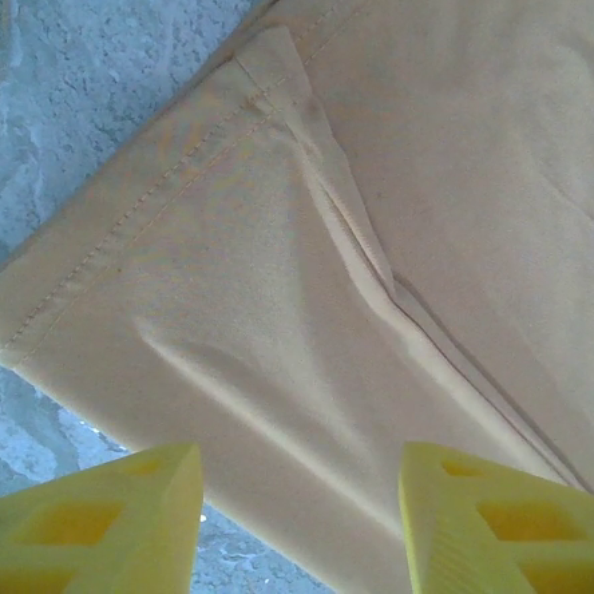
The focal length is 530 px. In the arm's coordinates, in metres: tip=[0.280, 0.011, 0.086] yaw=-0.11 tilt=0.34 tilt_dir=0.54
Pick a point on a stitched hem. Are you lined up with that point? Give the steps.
Stitched hem: at (99, 253)
Where the gripper would land: (234, 332)
Gap right in the image ≈ -0.037 m
Gap up in the image ≈ 0.027 m
Image right, in the arm's axes = (cos(yaw), sin(yaw)) = (cos(-0.11), sin(-0.11)) = (0.994, -0.110)
Image up, in the arm's axes = (-sin(yaw), cos(yaw)) = (0.110, 0.994)
Move = gap right × image right + gap up × image up = -0.037 × (0.994, -0.110) + 0.027 × (0.110, 0.994) = (-0.034, 0.031) m
Goal = tip + move = (0.280, 0.011) + (-0.034, 0.031) = (0.246, 0.042) m
Length of the move = √((-0.034)² + 0.031²) = 0.046 m
Lined up (within 0.02 m)? 0.046 ≥ 0.02, so no
